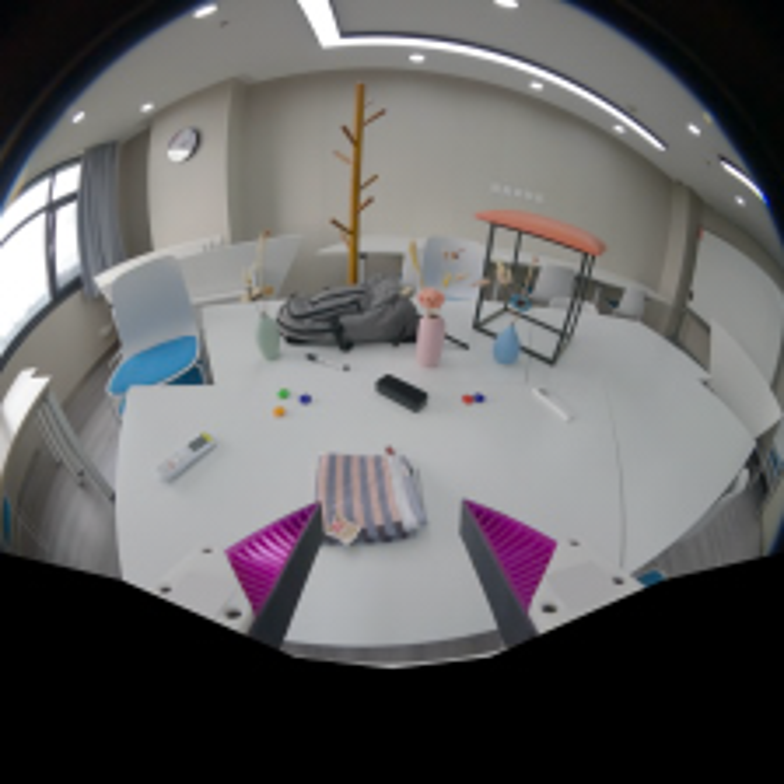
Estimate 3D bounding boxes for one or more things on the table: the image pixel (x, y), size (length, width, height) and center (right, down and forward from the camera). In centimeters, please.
1. striped cloth pouch: [379, 495], [18.2, 17.2, 4.4], [-4.5, 18.1, 51.8] cm

